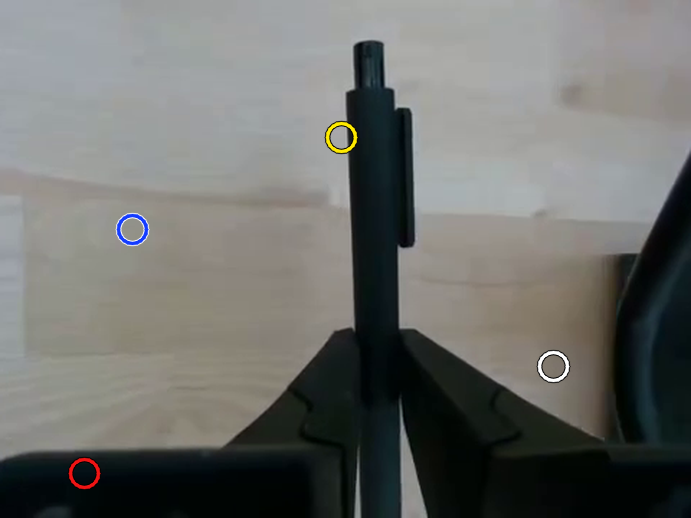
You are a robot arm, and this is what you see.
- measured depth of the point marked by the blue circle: 0.14 m
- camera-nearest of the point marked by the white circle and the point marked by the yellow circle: The point marked by the yellow circle
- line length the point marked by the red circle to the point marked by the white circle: 0.20 m
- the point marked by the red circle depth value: 0.03 m
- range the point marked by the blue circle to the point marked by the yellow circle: 0.07 m
